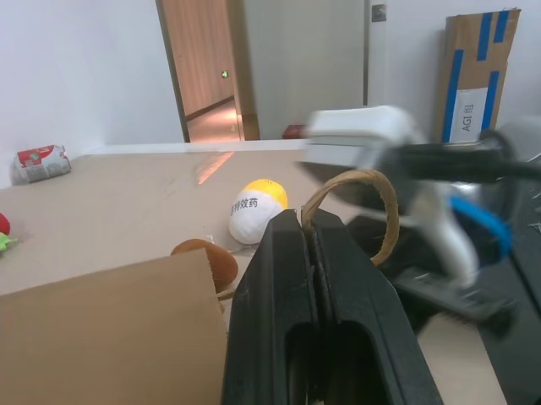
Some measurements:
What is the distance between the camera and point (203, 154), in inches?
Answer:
29 in.
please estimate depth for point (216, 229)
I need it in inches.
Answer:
16 in.
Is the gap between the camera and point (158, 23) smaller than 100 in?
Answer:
Yes.
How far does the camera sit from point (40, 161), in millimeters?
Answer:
655 mm.
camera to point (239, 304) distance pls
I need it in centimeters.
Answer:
6 cm.
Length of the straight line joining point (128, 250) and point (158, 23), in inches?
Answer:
38 in.
